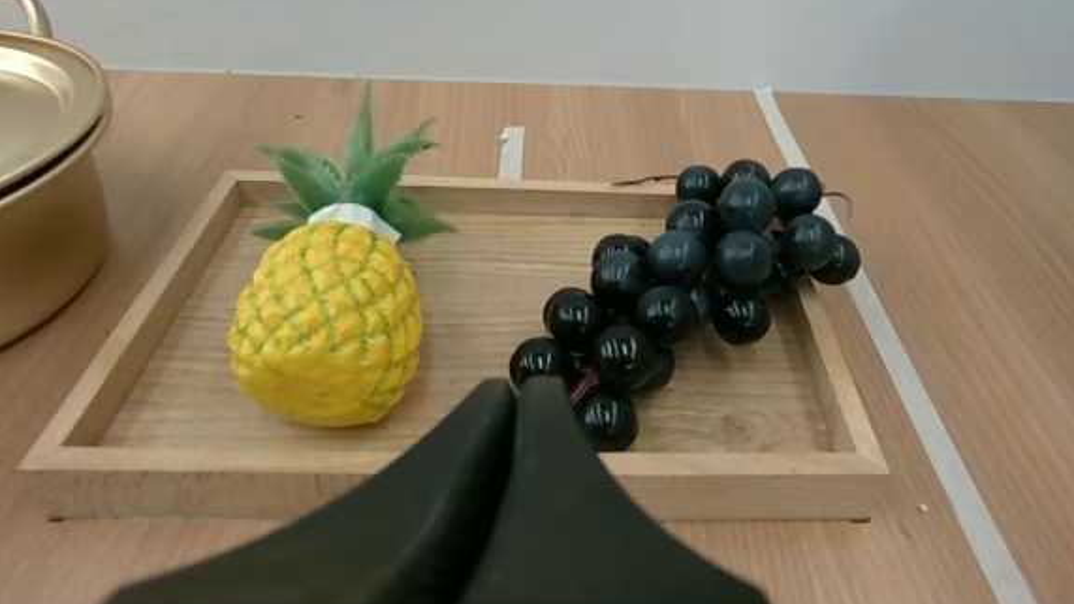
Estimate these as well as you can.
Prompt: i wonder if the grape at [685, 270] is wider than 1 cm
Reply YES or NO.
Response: YES

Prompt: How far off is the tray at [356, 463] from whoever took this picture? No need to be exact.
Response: 22 cm

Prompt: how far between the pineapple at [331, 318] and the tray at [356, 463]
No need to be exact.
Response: 5 cm

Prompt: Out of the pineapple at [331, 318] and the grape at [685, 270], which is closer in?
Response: the pineapple

